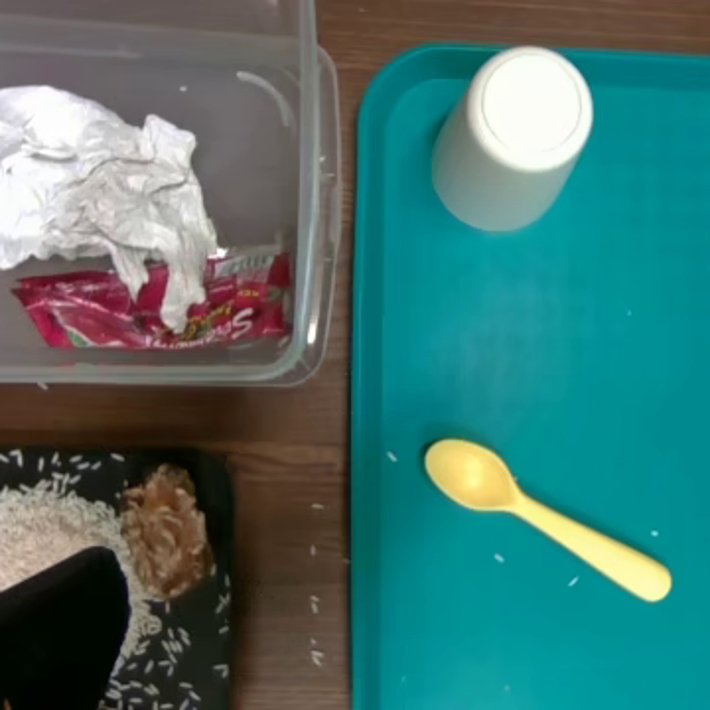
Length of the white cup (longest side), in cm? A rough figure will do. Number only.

10

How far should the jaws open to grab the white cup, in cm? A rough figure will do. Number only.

6

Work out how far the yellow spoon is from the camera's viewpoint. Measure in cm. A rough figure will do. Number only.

35

